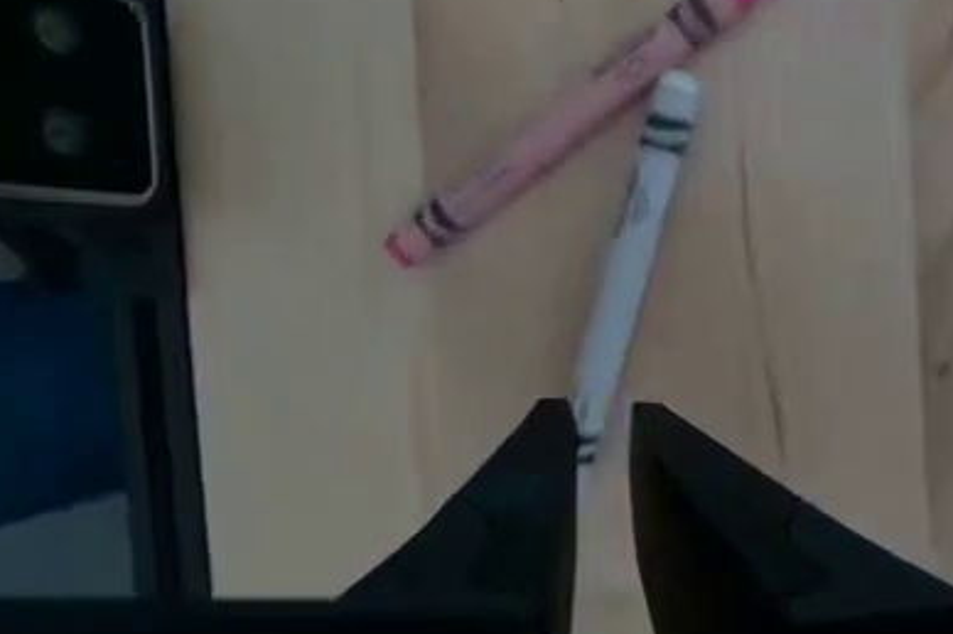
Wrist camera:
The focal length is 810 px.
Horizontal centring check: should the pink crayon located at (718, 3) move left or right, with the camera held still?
left
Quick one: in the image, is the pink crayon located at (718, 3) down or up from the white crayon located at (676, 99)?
up
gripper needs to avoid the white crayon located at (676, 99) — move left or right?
left
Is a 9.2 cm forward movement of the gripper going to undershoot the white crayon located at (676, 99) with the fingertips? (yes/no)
No.
